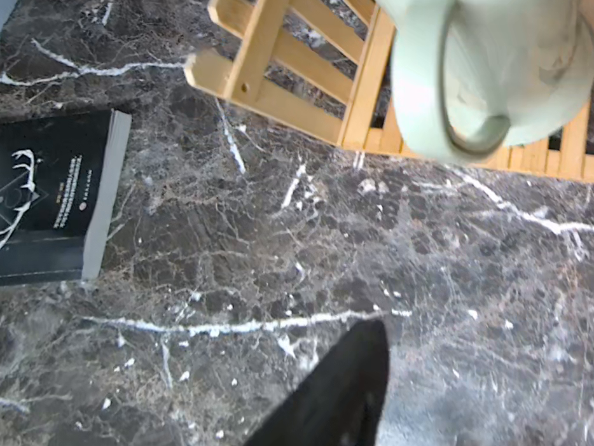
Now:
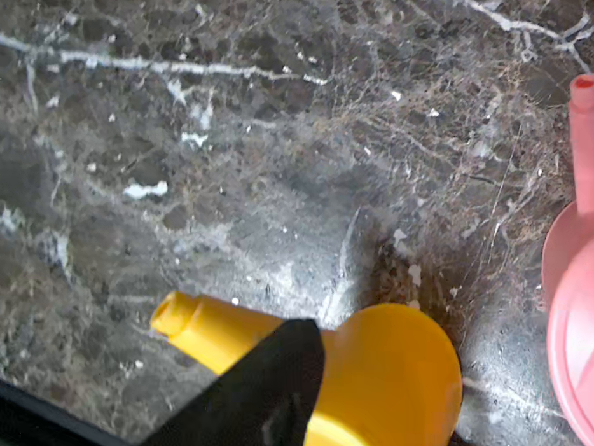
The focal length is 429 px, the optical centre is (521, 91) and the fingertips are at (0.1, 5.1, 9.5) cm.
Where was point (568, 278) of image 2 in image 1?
out of view
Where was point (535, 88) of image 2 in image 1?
[593, 283]
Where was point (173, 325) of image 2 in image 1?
out of view
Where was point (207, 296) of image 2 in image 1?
out of view
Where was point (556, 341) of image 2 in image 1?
out of view
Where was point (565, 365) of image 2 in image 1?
out of view
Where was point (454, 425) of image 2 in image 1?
out of view
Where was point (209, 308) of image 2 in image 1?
out of view
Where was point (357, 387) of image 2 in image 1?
out of view
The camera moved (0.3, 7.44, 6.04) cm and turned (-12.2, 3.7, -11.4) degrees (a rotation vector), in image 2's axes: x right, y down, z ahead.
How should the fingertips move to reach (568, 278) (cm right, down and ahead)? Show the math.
Same point in image 1: out of view, so can't triangulate
Depth by eye ≈ 17.0 cm
Right of the camera ≈ 1.9 cm
Down from the camera ≈ 6.9 cm
Offset = (right, down, depth) − fingertips = (1.9, 6.9, 17.0) − (0.1, 5.1, 9.5) = (1.8, 1.8, 7.5) cm
Between the fingers? no
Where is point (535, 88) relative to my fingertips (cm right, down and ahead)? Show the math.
Same point in image 1: (593, 283)
Lens distortion: small, but non-square pixels can throw off triangulation
Depth by eye ≈ 29.9 cm
Right of the camera = (x − centre x) × depth / focal length = (535 − 521) × 29.9 / 429 = 1.0 cm
Down from the camera = (y − centre y) × depth / focal length = (88 − 91) × 29.9 / 429 = -0.2 cm
Offset = (right, down, depth) − fingertips = (1.0, -0.2, 29.9) − (0.1, 5.1, 9.5) = (0.9, -5.3, 20.4) cm
Between the fingers? no
